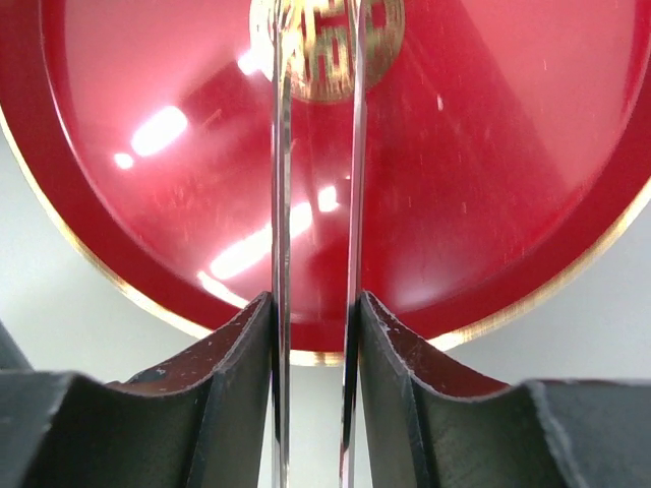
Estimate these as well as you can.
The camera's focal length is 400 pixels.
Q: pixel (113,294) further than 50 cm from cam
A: No
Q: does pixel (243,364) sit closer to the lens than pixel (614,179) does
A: Yes
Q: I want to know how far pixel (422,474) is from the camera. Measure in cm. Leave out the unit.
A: 6.5
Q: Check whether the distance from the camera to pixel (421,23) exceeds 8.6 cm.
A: Yes
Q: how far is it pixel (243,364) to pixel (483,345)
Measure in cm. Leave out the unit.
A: 14.6
